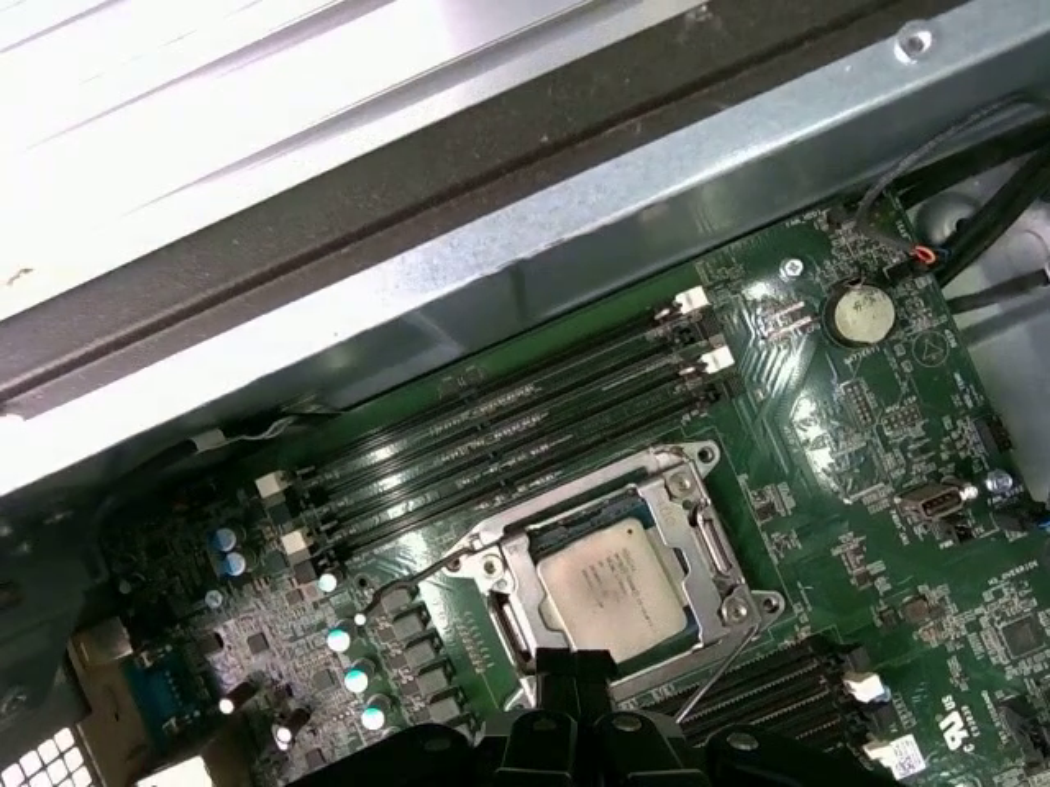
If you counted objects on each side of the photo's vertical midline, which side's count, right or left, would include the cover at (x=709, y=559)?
Right
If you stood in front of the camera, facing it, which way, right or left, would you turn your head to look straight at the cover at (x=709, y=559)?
Left
